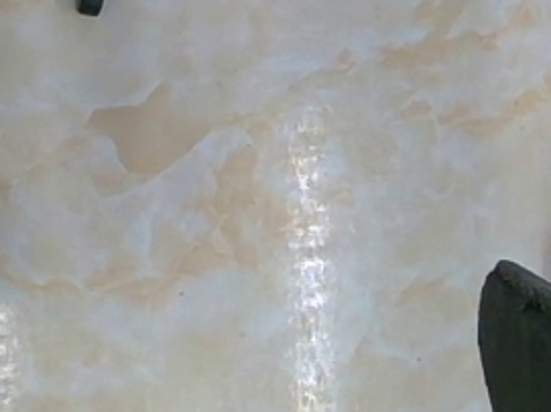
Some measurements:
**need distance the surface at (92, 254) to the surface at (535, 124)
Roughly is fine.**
I get 19 centimetres.

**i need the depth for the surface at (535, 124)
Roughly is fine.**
It's roughly 36 centimetres from the lens.

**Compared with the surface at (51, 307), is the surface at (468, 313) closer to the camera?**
no

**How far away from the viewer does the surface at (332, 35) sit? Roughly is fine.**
33 centimetres, roughly.

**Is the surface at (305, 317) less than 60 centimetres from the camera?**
yes

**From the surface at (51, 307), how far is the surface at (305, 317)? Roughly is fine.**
Straight line: 9 centimetres.

